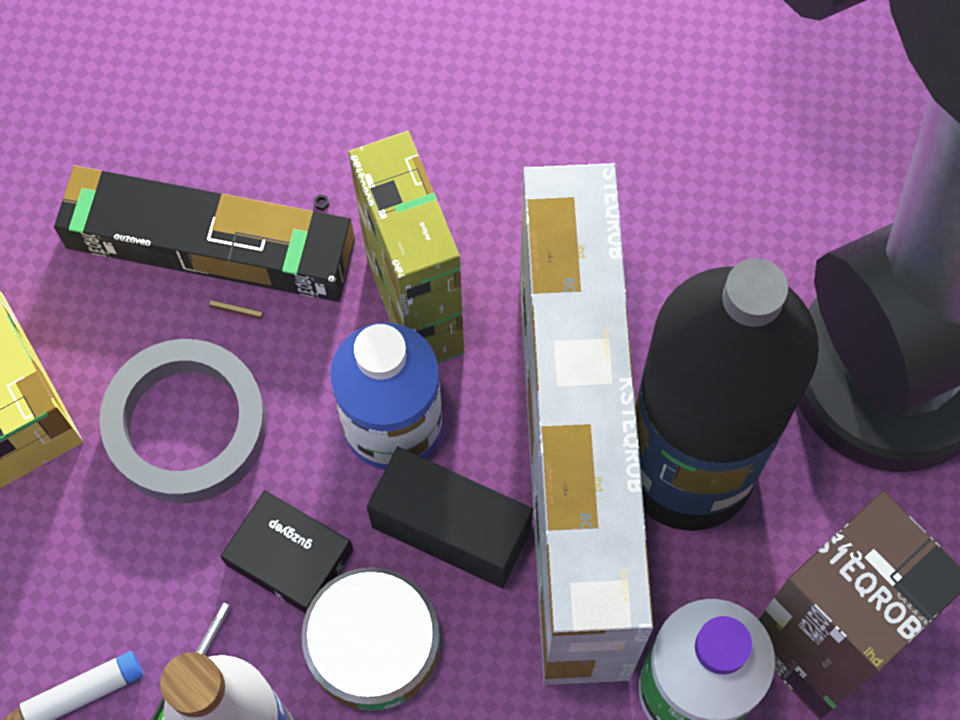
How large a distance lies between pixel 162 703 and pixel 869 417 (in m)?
0.483

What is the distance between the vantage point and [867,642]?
3.017ft

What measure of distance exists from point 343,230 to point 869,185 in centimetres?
36.8

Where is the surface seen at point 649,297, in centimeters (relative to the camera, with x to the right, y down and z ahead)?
(11.6, -4.3, 117.9)

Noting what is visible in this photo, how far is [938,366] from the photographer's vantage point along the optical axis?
98.1 centimetres

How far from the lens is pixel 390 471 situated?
3.543ft

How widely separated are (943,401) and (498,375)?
0.289m

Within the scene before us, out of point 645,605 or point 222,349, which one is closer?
point 645,605

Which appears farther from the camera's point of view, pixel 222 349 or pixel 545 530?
pixel 222 349

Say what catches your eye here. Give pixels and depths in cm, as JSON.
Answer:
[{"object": "bottle", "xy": [720, 390], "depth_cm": 89.2}]

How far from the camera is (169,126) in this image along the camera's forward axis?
1226mm

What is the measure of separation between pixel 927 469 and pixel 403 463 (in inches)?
13.64

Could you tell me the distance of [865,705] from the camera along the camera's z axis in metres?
1.084

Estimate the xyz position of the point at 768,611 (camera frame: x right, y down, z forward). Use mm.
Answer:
(168, 147, 1007)

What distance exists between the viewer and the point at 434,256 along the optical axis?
1.009m

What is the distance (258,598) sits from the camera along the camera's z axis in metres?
1.110

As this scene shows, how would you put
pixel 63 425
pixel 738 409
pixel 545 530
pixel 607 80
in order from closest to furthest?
pixel 738 409 < pixel 545 530 < pixel 63 425 < pixel 607 80

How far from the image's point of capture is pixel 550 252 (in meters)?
1.002
